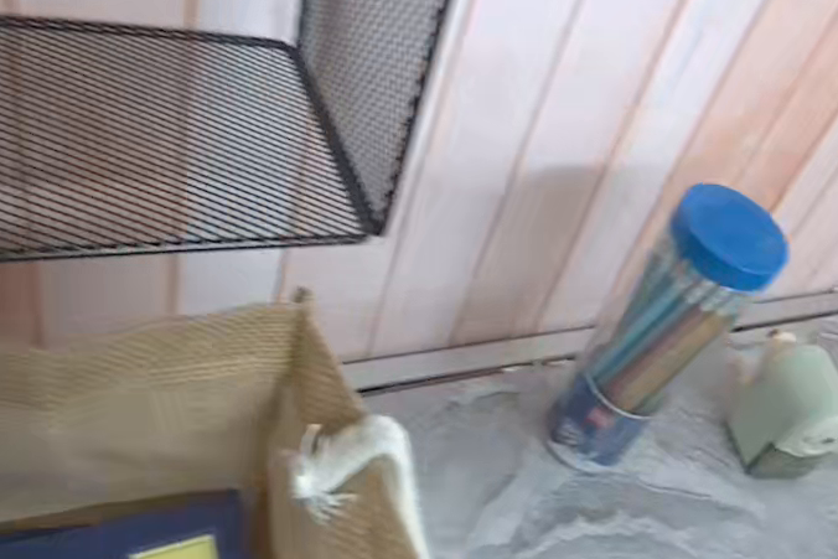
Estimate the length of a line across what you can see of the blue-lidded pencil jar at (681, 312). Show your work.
Actual size: about 20.3 cm
Edges: (585, 465), (751, 201)
Size in the image = sqrt((751 - 585)^2 + (465 - 201)^2) = 312 px
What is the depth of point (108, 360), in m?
0.270
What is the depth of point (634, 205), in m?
0.617
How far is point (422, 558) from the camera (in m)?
0.257
